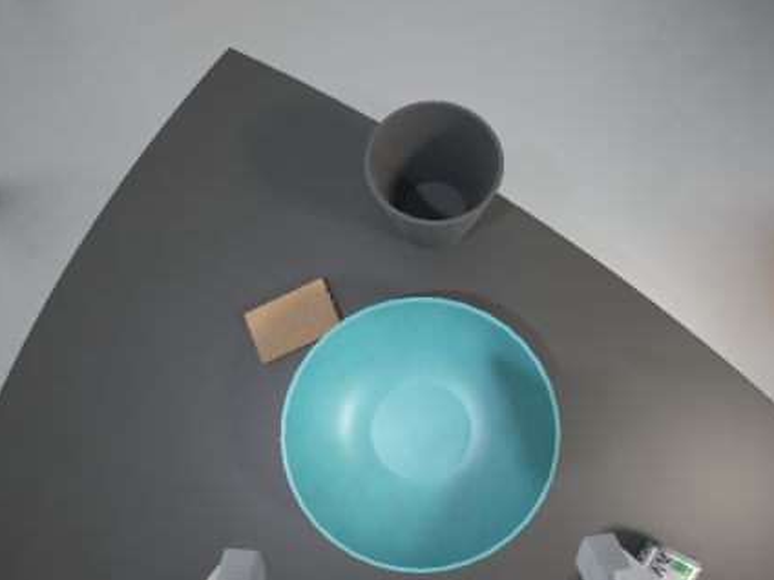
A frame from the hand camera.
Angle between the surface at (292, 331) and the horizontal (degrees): 0
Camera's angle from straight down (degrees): 12
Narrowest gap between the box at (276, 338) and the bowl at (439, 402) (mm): 24
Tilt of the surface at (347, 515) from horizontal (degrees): 55
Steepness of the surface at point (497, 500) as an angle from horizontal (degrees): 50
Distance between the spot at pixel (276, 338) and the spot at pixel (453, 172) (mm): 186
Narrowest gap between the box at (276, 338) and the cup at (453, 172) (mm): 70
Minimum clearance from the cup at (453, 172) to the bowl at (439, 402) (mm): 40
